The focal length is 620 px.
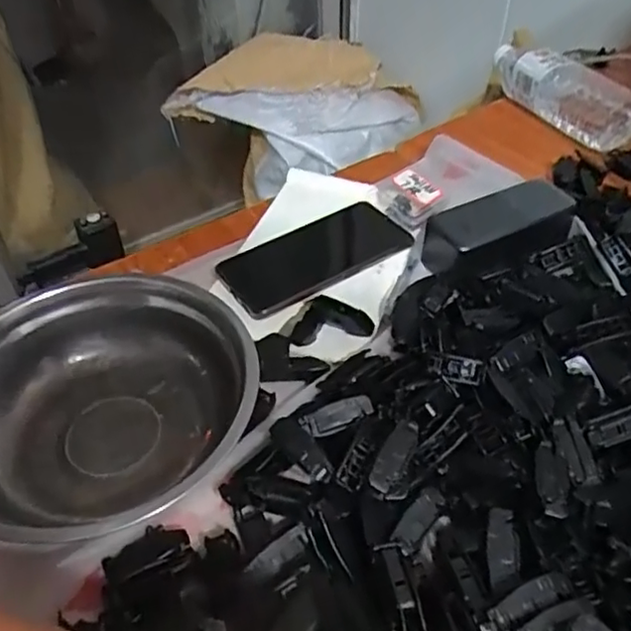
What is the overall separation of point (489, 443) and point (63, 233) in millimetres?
1210

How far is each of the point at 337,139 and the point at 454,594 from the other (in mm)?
964

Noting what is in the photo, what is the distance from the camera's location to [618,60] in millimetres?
777

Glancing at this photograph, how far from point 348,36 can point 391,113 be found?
224mm

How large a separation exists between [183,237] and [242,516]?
0.937 ft

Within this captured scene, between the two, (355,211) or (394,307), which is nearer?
(394,307)

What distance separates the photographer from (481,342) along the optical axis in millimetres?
435

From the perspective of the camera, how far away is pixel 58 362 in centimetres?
43.7

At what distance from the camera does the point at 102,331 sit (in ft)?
1.512

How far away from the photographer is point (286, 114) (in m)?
1.172

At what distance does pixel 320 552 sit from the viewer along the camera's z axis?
34.2 centimetres

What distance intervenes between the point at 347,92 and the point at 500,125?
1.490 feet

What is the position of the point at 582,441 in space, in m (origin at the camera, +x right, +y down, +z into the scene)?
(0.157, 0.074, 0.364)

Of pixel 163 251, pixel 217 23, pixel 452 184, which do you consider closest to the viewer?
pixel 163 251

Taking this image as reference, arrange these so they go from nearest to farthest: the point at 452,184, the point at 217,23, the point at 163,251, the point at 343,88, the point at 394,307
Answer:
1. the point at 394,307
2. the point at 163,251
3. the point at 452,184
4. the point at 343,88
5. the point at 217,23

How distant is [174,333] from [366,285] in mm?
165

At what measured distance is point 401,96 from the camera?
1.184 m

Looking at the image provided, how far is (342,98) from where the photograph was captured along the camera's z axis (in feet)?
3.681

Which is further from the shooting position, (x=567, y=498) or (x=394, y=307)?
(x=394, y=307)

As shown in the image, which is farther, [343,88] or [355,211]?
[343,88]

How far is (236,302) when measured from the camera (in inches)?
20.18

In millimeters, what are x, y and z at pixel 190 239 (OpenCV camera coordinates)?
(-116, -71, 577)

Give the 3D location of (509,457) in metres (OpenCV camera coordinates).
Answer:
(0.115, 0.084, 0.367)
